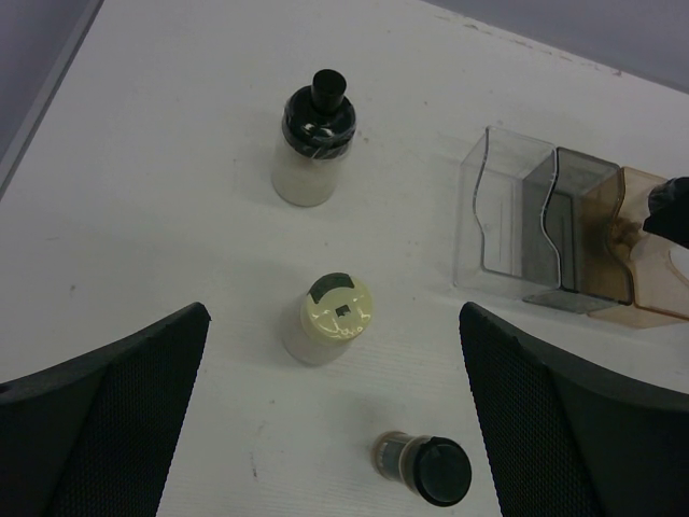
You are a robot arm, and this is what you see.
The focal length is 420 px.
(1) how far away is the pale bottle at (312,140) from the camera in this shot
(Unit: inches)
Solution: 12.4
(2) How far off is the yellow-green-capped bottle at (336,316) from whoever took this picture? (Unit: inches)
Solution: 11.1
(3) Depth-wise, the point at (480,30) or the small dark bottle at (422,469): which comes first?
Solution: small dark bottle at (422,469)
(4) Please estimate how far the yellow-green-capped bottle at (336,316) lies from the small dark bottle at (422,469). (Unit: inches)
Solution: 4.4
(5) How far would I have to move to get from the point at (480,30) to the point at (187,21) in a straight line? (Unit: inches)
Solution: 14.6
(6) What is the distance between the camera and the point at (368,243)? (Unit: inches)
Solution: 16.6
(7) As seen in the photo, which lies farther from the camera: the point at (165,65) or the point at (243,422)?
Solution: point at (165,65)
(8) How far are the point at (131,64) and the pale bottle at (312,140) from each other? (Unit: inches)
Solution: 9.9
